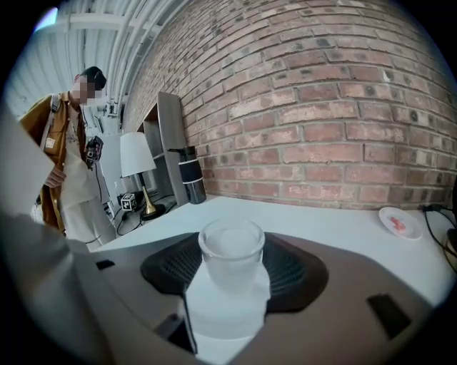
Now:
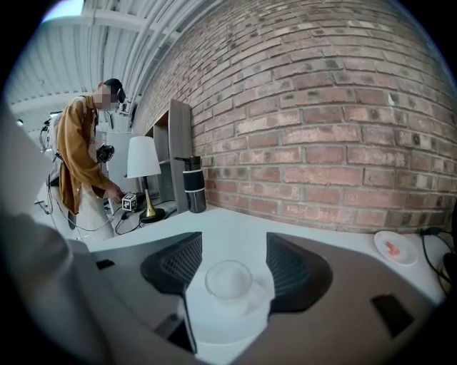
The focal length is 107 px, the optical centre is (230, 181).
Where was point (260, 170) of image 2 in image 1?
[258, 153]
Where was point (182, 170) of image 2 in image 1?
[177, 161]
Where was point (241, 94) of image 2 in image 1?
[231, 78]
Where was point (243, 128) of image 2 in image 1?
[236, 112]
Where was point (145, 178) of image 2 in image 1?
[140, 175]
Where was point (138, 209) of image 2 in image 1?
[138, 208]
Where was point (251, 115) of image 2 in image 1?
[244, 98]
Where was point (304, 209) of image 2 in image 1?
[306, 188]
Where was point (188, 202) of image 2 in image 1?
[188, 194]
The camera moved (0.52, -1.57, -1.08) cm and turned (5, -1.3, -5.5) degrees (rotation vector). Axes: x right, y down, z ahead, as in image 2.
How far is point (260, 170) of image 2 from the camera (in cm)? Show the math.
In image 1: (258, 153)
Lens distortion: small
Without the rotation = (258, 153) rotated by (-5, 1.3, 5.5) degrees = (262, 165)
Shift in y = 165 - 170 = -5 px, too small to triangulate
Depth by eye: about 37.1 cm
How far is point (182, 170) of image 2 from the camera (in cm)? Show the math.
In image 1: (177, 161)
Lens distortion: small
Without the rotation = (177, 161) rotated by (-5, 1.3, 5.5) degrees = (182, 166)
Shift in y = 166 - 170 = -4 px, too small to triangulate
Depth by eye: about 54.3 cm
